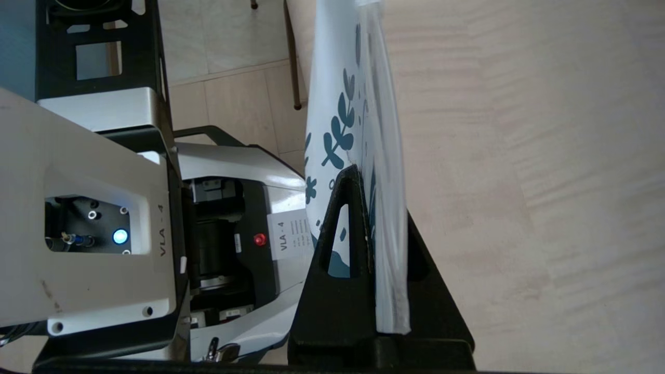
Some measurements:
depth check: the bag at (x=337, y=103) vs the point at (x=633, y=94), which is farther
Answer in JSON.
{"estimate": "point at (x=633, y=94)"}
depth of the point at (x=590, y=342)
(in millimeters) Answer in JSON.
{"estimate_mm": 212}
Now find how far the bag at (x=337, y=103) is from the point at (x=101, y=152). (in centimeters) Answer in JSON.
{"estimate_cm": 25.7}
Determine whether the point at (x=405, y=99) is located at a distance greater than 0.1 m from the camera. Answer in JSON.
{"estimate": true}
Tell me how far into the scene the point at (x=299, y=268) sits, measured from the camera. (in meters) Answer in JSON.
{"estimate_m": 0.764}
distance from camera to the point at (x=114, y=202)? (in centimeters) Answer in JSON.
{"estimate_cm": 34.1}
